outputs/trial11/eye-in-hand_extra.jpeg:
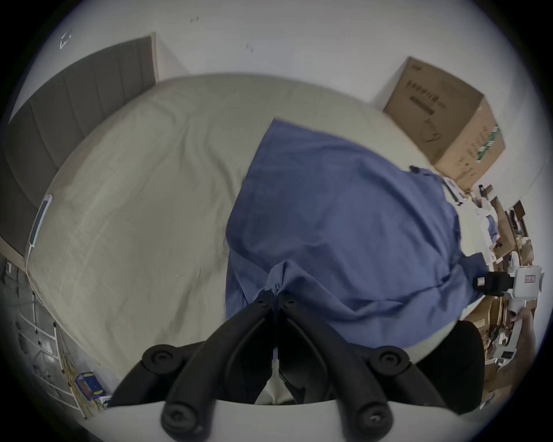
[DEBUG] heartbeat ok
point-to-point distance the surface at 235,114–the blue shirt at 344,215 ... 32.8 centimeters
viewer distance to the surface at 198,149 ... 24.7 centimeters
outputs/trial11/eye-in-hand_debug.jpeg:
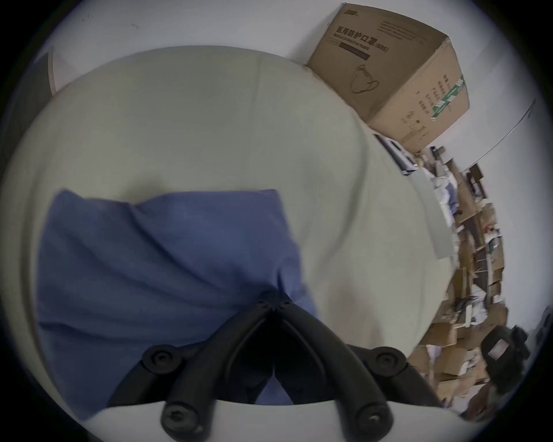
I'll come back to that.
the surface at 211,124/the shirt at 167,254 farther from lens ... the surface at 211,124
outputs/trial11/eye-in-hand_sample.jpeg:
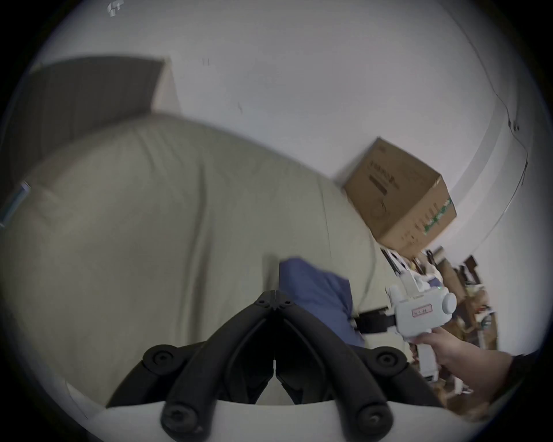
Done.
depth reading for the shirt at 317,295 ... 27.8 centimeters
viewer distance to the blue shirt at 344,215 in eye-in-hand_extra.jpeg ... 22.1 centimeters
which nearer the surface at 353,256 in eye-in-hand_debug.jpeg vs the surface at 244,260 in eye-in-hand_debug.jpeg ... the surface at 244,260 in eye-in-hand_debug.jpeg
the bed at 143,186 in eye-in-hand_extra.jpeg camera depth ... 19.4 centimeters
